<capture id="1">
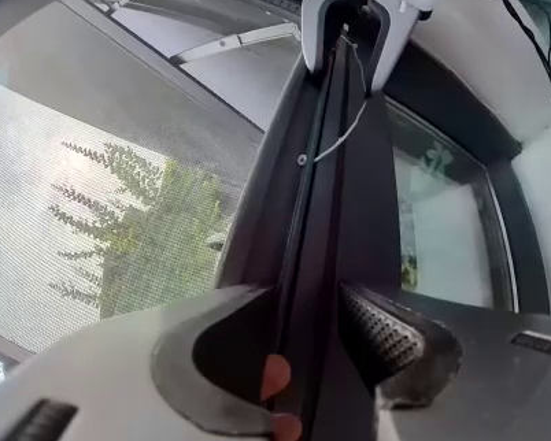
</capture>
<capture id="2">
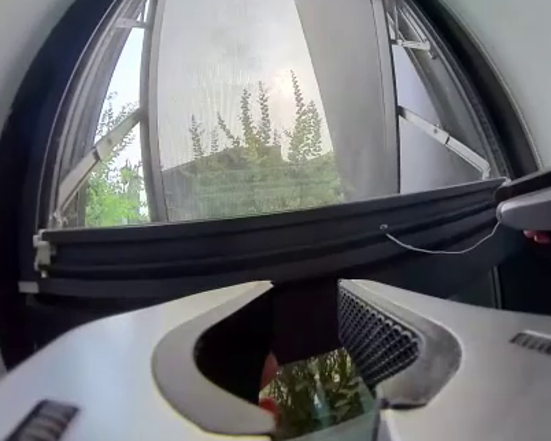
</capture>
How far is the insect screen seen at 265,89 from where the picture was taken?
45.4 cm
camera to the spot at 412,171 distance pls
49.7 cm
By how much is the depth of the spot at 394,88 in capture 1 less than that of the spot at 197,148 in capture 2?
11.8 cm
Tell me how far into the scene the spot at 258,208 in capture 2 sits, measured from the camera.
53.7 cm
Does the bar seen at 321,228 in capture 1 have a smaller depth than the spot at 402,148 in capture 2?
yes
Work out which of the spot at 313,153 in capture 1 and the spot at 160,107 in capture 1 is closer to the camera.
the spot at 313,153 in capture 1
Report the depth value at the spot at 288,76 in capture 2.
45.1 cm
